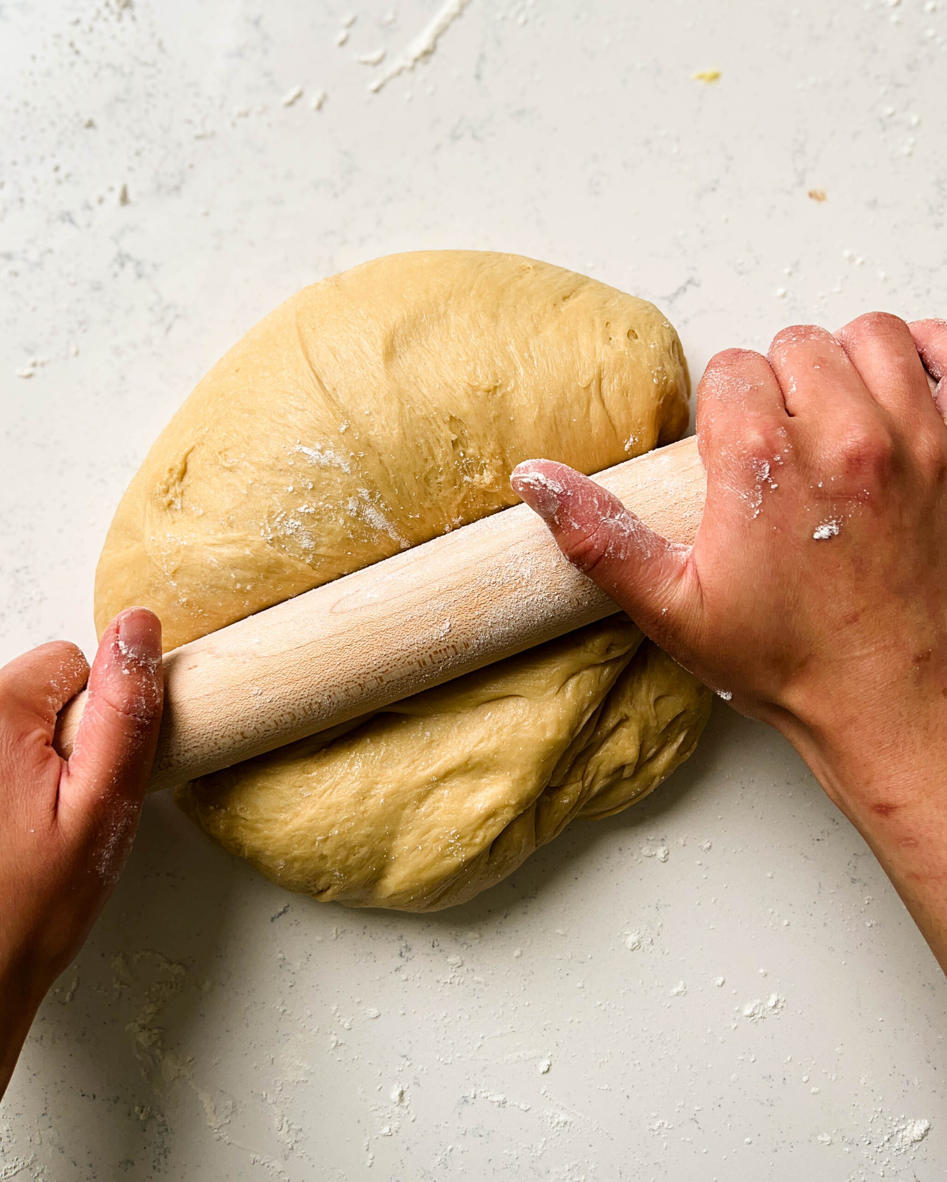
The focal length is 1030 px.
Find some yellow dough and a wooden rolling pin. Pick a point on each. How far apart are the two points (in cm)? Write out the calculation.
Yellow dough: at (370, 487), depth ≈ 39.7 cm
Wooden rolling pin: at (396, 628), depth ≈ 37.4 cm
Difference in the image plane ≈ 5.5 cm
Depth difference = 39.7 − 37.4 = 2.3 cm
Distance = √(difference in the image plane² + depth difference²) = √(5.5² + 2.3²) = 6.0 cm
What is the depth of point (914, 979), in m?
0.472
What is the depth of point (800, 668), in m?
0.363
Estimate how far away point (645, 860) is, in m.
0.477
